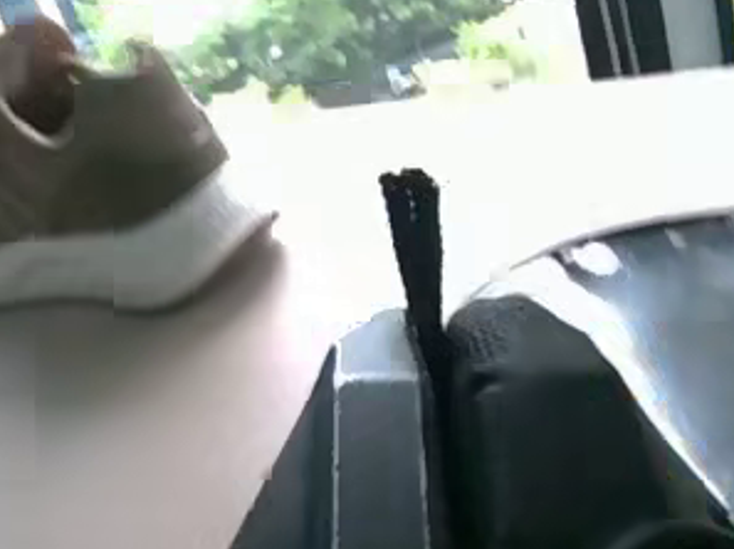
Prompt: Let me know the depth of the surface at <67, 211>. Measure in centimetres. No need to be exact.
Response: 44 centimetres

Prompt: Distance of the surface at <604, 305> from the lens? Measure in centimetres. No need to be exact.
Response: 29 centimetres

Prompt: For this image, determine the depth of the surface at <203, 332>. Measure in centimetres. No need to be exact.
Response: 38 centimetres

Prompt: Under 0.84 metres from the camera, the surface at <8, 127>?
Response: yes

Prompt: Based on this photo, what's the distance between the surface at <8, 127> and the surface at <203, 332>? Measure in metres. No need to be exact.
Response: 0.14 metres

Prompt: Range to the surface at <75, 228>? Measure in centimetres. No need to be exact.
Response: 44 centimetres

